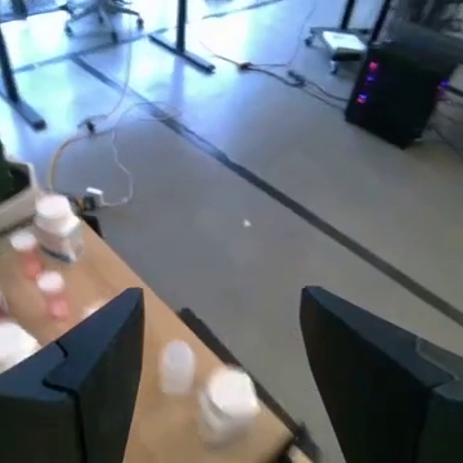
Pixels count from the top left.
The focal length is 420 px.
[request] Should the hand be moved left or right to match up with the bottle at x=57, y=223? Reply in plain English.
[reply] Compared with the jaws, the bottle at x=57, y=223 is off to the left.
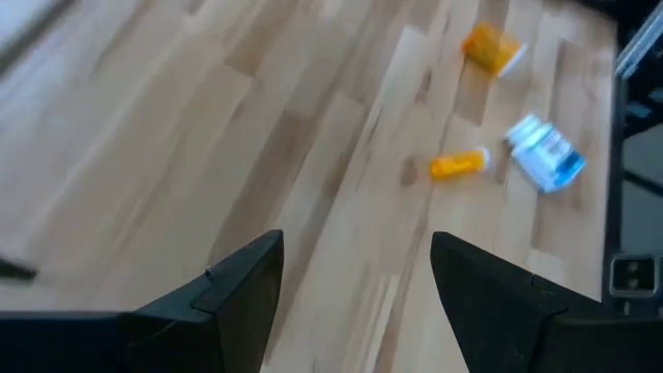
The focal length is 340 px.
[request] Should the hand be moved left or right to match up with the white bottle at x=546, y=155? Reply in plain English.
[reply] Compared with the jaws, the white bottle at x=546, y=155 is off to the right.
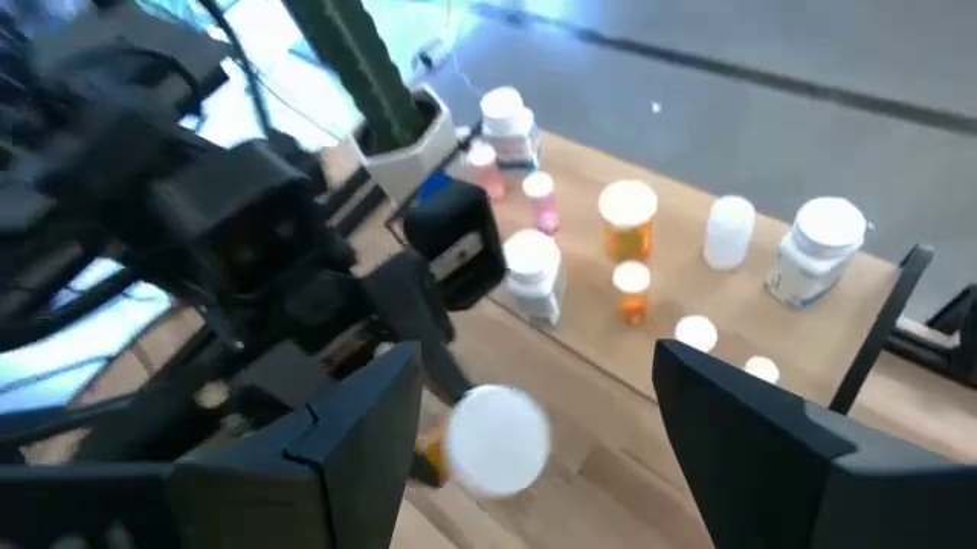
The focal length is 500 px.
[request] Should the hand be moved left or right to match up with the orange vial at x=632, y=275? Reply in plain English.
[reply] Compared with the jaws, the orange vial at x=632, y=275 is off to the right.
